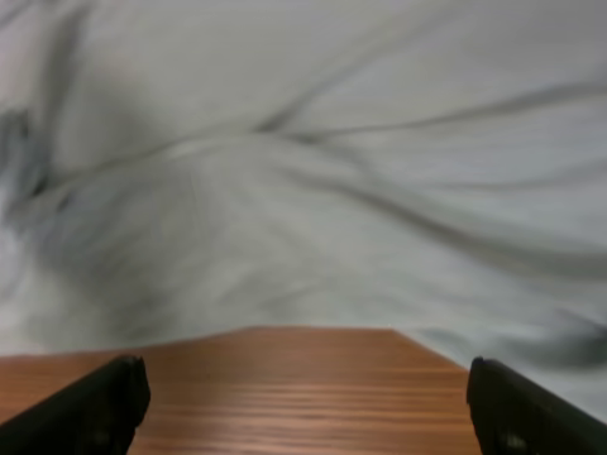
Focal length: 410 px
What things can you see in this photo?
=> Grey cloth, wooden surface, black gripper fingers
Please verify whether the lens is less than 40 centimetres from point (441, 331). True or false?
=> true
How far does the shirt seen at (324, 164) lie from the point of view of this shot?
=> 23.4 centimetres
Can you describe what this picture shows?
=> A wrinkled grey cloth lies spread over a brown wooden surface, with two dark gripper fingers at the bottom corners of a blurry view.
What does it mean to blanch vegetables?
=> Boil briefly, then cool in ice water
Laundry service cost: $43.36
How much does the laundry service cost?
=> The laundry service costs $43.36.
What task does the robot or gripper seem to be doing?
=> Probably handling or folding cloth
